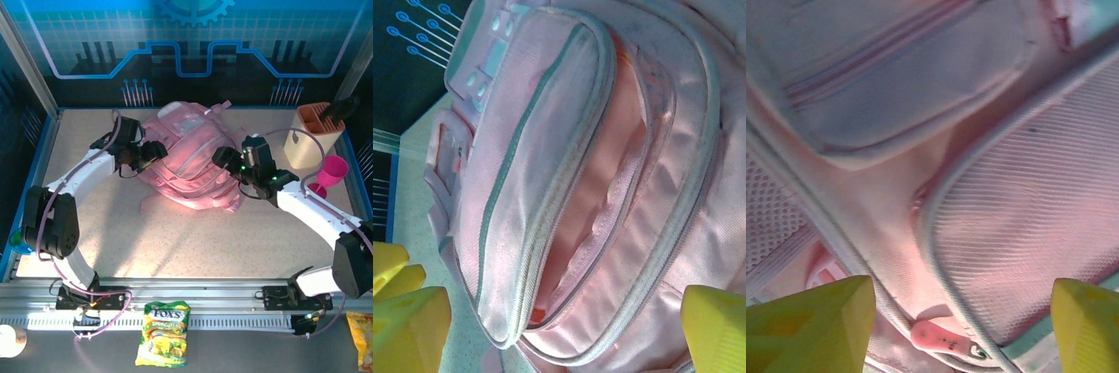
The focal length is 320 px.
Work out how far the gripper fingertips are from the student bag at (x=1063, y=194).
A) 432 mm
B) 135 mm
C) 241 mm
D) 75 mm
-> D
